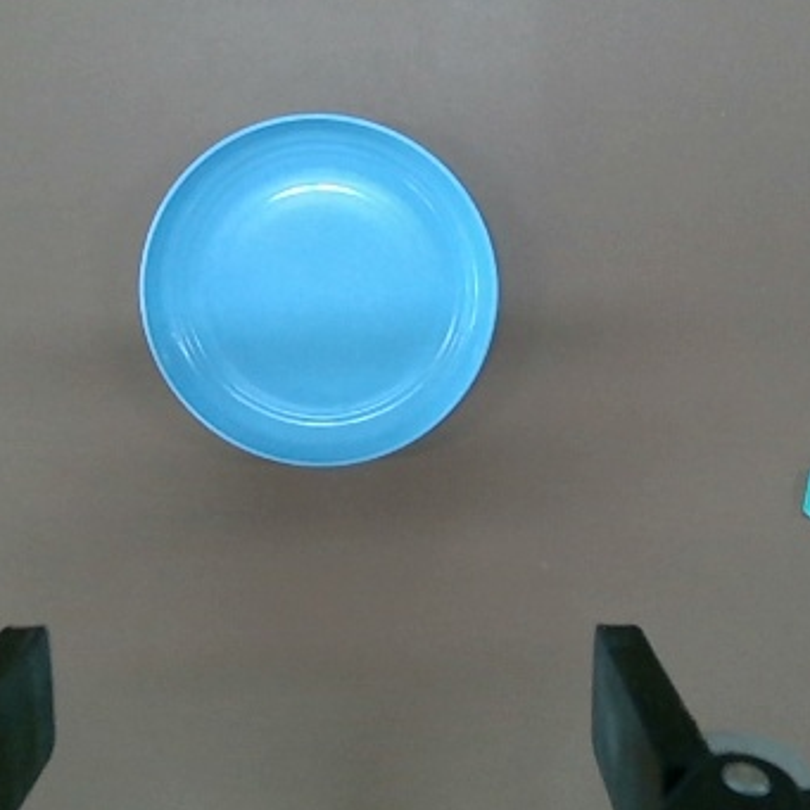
**how much sideways and how much vertical for the gripper to target the blue plate at (319, 264)
In cm, please. Round it.**
3 cm left, 5 cm up.

**Suppose you drive the end effector forward by 80 cm. Would you still come up short of the blue plate at (319, 264)?**
Nope.

